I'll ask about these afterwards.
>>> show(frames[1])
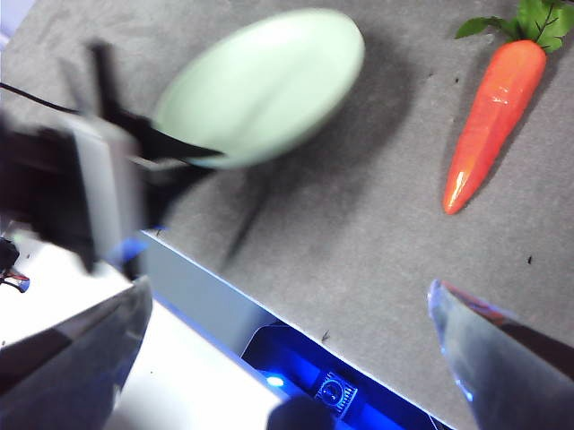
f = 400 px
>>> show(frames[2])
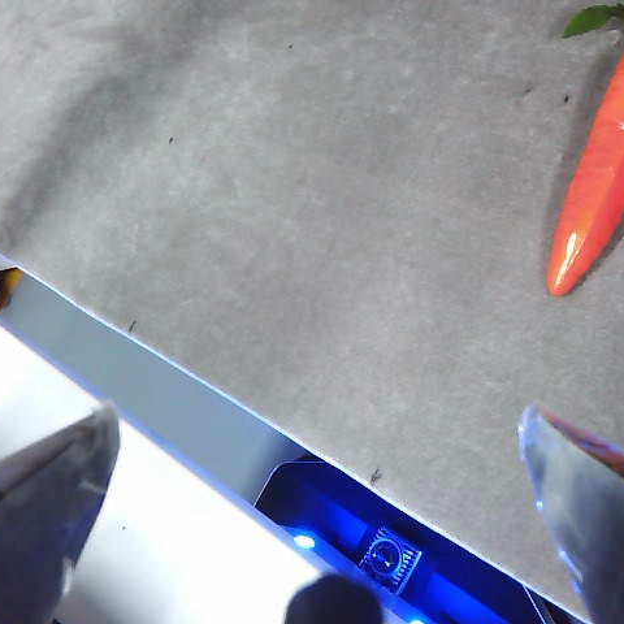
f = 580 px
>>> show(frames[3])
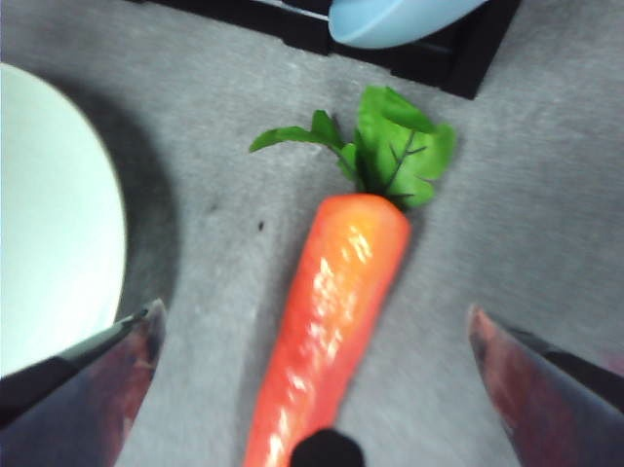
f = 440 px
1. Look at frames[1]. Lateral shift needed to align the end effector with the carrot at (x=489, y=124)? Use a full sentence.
Compared with the fingertips, the carrot at (x=489, y=124) sits off to the side by 14.5 cm to the right.
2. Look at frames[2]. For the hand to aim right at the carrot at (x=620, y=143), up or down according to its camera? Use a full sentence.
In the gripper's camera frame, the direction toward the carrot at (x=620, y=143) is up.
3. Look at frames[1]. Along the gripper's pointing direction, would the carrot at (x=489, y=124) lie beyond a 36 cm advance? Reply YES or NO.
NO
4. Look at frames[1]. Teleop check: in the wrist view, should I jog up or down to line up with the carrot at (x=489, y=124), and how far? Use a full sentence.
The gripper's vertical error to the carrot at (x=489, y=124), expressed in its own frame, is 2.5 cm up.
